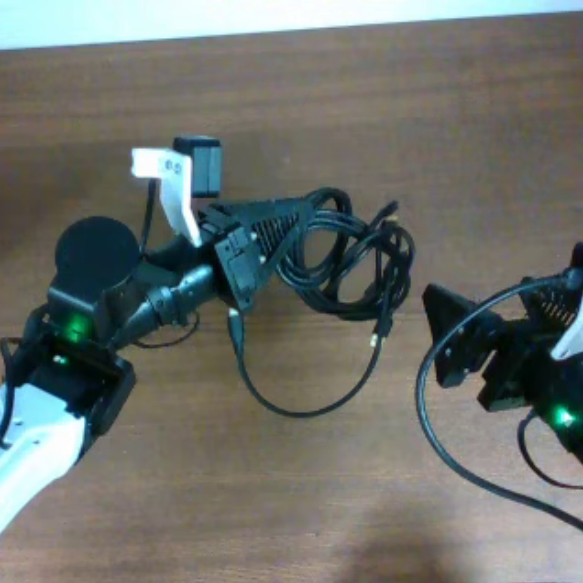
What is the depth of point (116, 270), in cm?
54.4
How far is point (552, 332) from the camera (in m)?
0.578
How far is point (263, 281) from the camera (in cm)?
65.2
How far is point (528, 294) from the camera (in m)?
0.680
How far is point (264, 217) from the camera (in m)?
0.644
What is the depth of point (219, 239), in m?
0.600
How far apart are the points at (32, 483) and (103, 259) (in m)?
0.151
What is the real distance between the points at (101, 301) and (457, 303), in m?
0.256
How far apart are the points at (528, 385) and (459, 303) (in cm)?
7.5
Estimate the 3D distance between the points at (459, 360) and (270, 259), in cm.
16.4
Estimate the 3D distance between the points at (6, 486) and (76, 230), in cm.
17.2
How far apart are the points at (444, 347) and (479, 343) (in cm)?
4.9
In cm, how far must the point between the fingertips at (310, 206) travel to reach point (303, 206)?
1.1
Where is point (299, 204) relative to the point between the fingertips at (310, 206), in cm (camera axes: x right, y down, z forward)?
-1.0, 0.0, -1.1
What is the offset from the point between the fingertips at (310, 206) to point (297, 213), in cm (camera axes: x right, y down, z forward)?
-1.1, 0.7, -0.9
